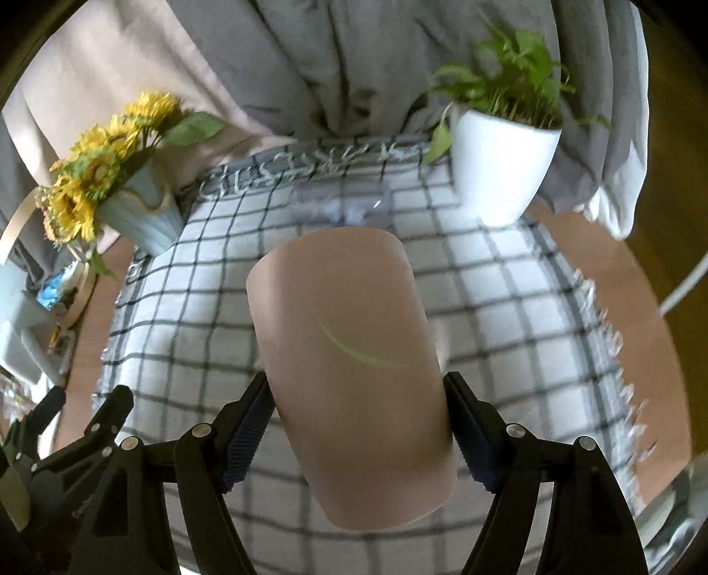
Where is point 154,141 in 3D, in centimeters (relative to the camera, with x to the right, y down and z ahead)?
(-33.5, -26.6, 29.2)

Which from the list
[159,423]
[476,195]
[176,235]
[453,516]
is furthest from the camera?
[176,235]

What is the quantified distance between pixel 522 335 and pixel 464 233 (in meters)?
0.148

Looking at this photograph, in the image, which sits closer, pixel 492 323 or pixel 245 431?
pixel 245 431

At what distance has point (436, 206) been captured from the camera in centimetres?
35.0

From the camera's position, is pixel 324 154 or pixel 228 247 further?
pixel 324 154

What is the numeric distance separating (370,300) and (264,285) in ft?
0.122

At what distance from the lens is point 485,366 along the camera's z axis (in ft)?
0.759

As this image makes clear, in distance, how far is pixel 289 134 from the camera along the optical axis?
0.427 meters

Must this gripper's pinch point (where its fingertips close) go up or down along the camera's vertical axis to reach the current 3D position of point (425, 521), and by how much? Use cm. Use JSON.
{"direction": "down", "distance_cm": 14.6}

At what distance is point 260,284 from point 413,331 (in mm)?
56

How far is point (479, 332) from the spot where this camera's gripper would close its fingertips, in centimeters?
17.0

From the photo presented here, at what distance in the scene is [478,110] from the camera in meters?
0.204

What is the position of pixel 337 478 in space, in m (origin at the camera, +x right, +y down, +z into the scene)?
(-0.007, 0.059, 0.078)

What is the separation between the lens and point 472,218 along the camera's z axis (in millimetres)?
331

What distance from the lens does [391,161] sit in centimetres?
40.8

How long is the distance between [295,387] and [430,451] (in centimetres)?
5.0

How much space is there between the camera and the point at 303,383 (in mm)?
83

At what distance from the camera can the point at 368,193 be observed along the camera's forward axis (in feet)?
0.948

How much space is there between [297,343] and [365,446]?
0.129 feet

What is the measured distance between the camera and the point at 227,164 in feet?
1.351

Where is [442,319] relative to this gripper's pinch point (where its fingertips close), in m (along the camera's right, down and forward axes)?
(0.084, -0.020, 0.135)

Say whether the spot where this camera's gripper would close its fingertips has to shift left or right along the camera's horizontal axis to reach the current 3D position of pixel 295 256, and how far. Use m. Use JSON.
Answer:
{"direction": "left", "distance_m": 0.022}

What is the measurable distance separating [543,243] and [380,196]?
0.728 feet

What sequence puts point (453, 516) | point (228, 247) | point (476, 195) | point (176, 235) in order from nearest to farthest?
point (453, 516)
point (476, 195)
point (228, 247)
point (176, 235)

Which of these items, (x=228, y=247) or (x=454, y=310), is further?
(x=228, y=247)

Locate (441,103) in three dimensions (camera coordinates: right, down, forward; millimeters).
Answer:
(146, -348, 364)
